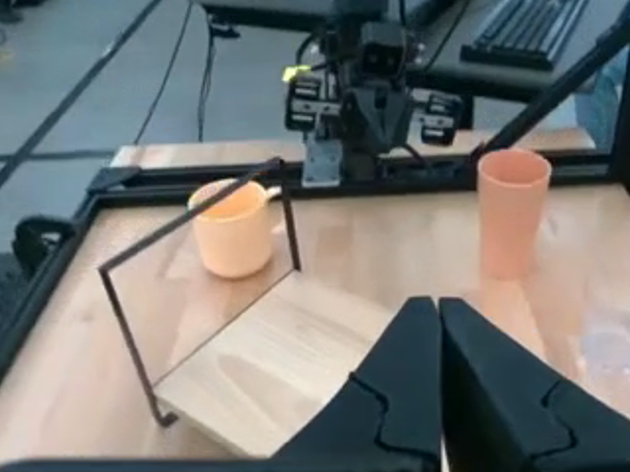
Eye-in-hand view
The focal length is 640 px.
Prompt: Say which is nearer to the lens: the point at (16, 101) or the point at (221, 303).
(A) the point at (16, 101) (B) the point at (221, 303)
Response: B

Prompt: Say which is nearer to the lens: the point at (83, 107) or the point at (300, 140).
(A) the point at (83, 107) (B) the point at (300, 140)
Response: B

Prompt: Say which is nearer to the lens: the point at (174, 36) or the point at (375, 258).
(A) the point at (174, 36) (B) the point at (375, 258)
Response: B

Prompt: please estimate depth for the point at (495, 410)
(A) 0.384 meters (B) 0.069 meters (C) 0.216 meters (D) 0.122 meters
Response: B

